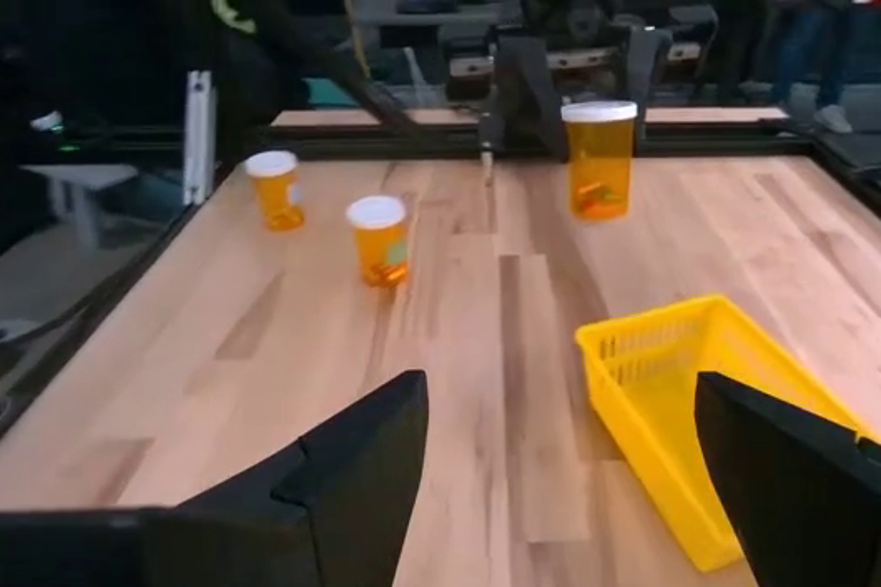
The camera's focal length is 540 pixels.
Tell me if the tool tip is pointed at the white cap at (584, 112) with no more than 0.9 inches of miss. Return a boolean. False
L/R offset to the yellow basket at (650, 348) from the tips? Right: 3.0 inches.
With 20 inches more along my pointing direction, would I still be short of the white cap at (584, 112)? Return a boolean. False
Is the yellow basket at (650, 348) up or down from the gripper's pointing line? Down.
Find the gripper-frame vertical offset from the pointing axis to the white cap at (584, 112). Up: 1.9 inches.
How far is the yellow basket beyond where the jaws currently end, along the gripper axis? 9.1 inches.
